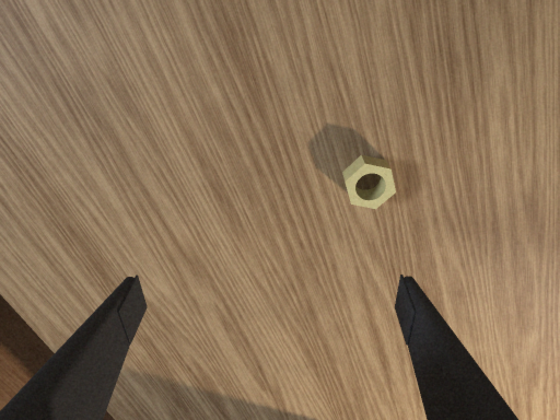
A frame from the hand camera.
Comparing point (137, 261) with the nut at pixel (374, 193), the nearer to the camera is the nut at pixel (374, 193).
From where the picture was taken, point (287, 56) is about 8in away.
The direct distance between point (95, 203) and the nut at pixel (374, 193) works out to 7in.
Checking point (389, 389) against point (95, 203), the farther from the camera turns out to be point (389, 389).
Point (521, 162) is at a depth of 8in.
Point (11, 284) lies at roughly 11in from the camera.
